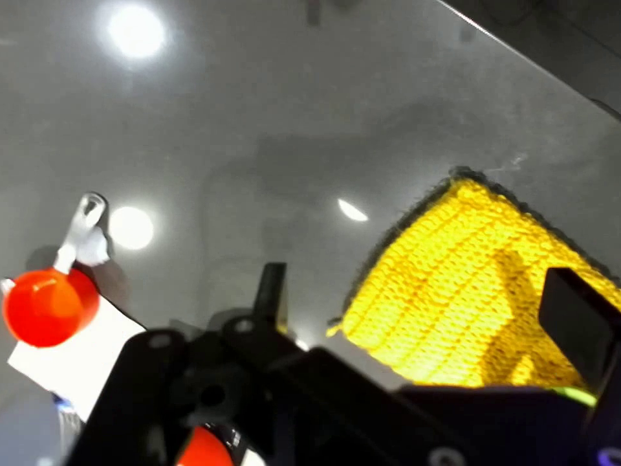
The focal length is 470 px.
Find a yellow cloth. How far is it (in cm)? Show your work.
Position in the image: (440, 318)
Edges: (393, 241), (580, 384)
Apparent span = sqrt((580 - 393)^2 + (384 - 241)^2) = 235 px
Real span: about 18.3 cm
Depth = focal length * real span / apparent span = 470 * 18.3 / 235 = 36.6 cm
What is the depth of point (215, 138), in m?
0.390
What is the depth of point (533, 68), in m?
0.327
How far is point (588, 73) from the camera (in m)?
1.095
